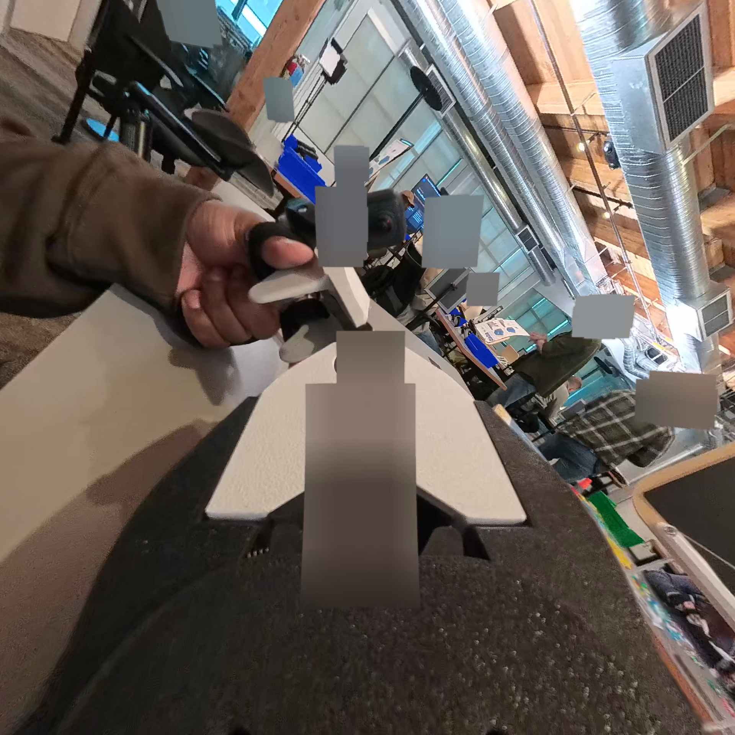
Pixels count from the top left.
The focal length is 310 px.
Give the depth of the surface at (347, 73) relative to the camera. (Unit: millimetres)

Approx. 4857mm.

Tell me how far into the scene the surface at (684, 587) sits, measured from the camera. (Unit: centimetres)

Approx. 167.2cm.

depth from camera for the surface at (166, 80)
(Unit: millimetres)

Approx. 1812mm.

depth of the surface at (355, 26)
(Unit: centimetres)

Approx. 435.9cm.

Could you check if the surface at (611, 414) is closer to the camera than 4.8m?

Yes.

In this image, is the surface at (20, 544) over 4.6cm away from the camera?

Yes.

